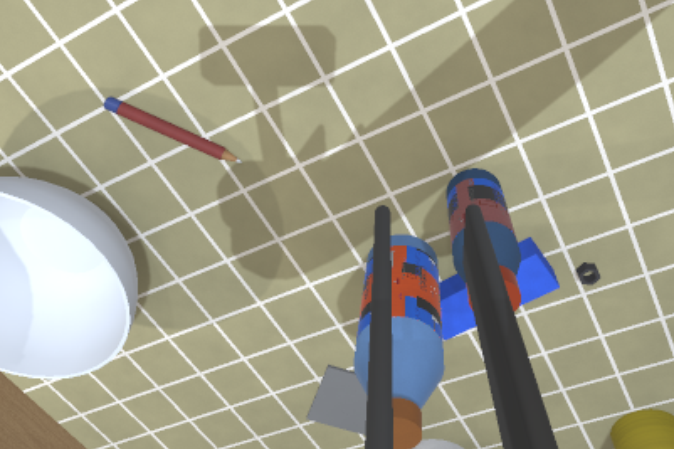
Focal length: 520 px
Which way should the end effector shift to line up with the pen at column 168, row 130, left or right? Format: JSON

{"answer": "left"}

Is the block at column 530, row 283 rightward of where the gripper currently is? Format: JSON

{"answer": true}

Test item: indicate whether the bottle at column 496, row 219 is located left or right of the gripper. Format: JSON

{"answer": "right"}

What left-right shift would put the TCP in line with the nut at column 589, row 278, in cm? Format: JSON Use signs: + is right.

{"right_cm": 15.7}

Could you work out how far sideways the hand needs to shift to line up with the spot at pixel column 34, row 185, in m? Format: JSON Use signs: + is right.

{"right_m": -0.261}

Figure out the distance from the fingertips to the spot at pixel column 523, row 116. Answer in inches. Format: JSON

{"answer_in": 9.8}

